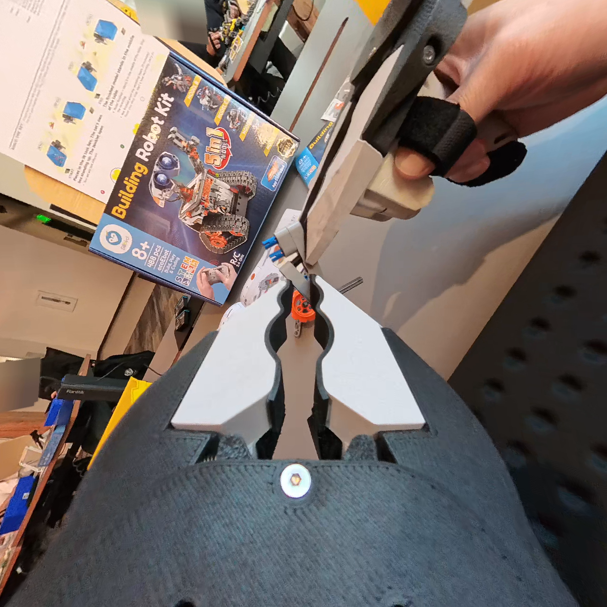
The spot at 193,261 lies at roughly 437 mm from the camera.
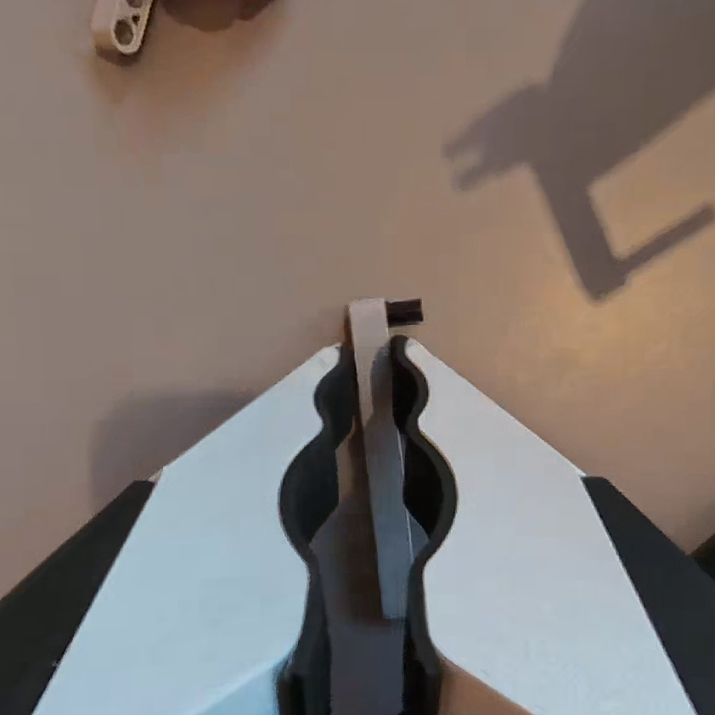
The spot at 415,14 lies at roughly 160 mm from the camera.
